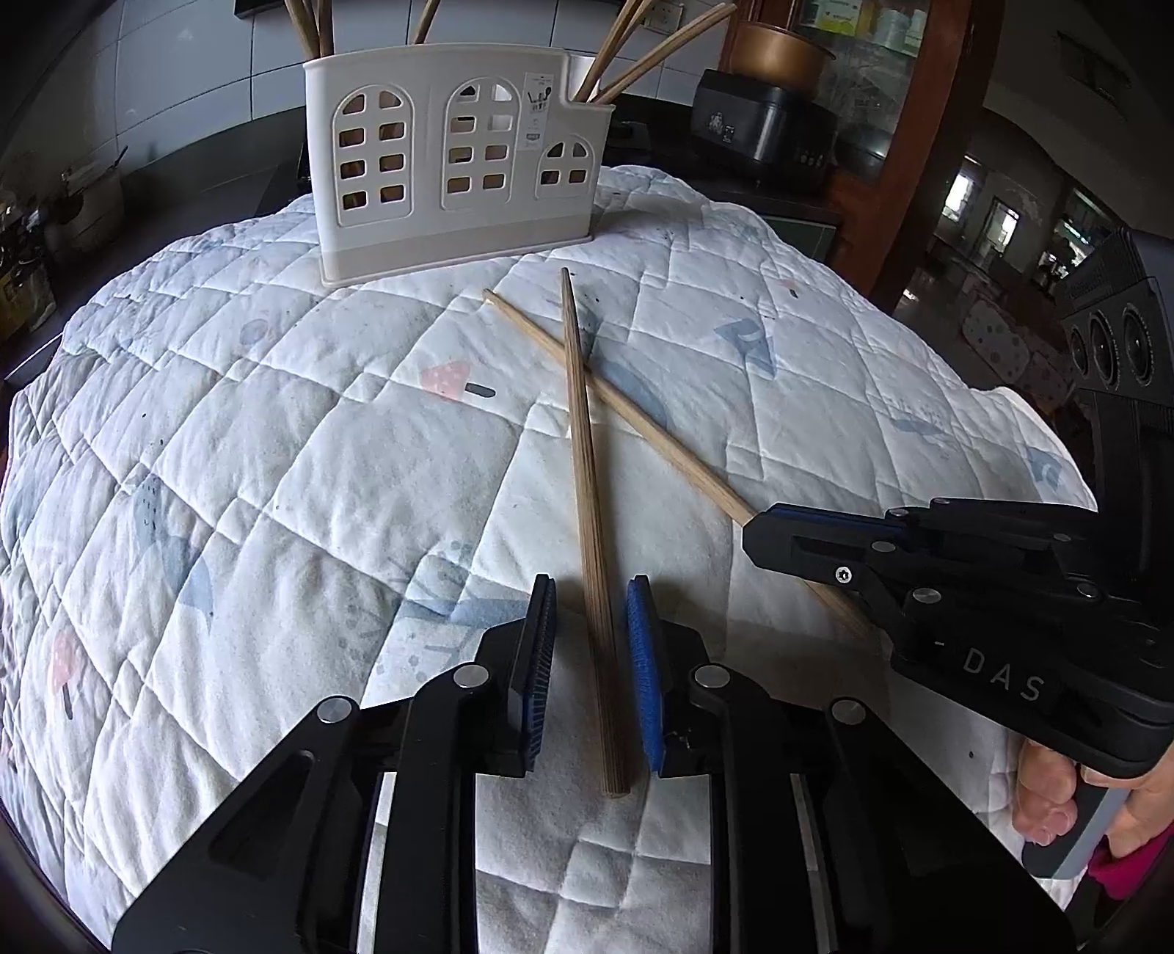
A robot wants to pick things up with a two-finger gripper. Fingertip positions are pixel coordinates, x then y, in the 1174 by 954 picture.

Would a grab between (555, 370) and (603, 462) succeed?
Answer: No

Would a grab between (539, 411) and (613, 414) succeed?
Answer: Yes

